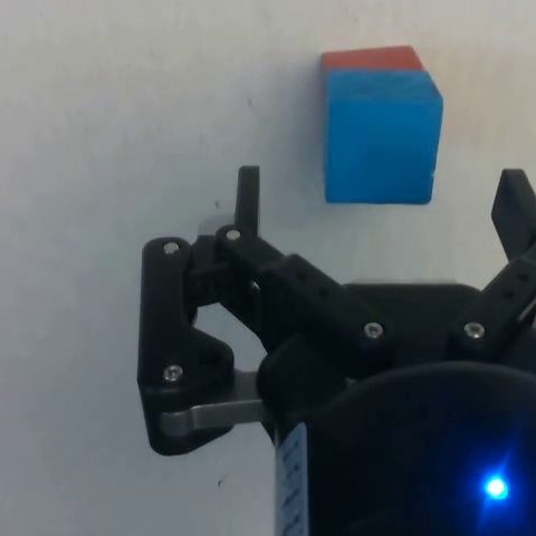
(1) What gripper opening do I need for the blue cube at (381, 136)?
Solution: 0.049 m
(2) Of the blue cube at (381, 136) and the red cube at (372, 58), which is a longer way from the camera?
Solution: The red cube
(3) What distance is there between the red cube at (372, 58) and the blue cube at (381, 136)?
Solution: 0.083 m
